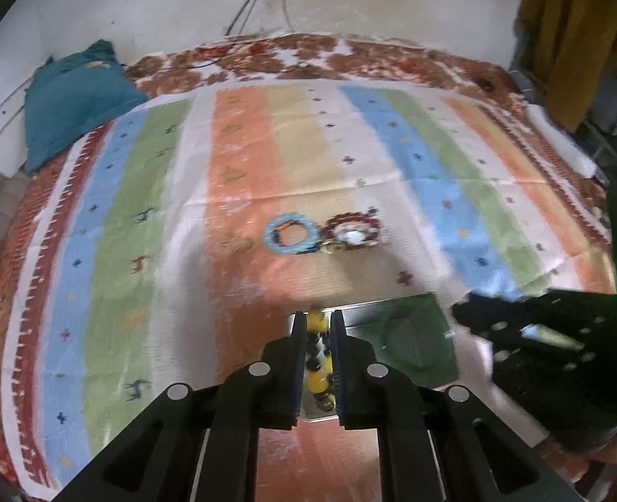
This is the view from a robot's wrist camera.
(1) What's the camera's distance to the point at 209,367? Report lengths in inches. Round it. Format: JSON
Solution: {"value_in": 9}
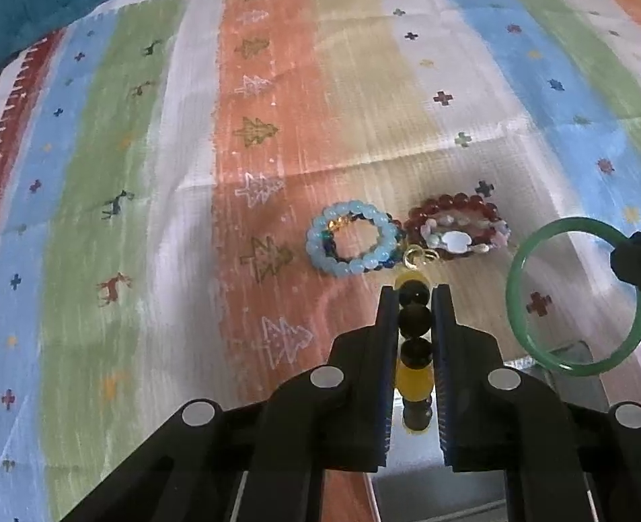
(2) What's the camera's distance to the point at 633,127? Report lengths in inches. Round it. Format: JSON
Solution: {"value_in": 13}
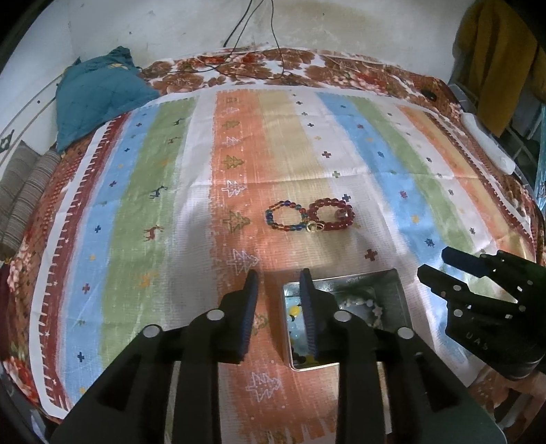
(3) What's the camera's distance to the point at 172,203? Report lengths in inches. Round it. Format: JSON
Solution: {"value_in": 13}
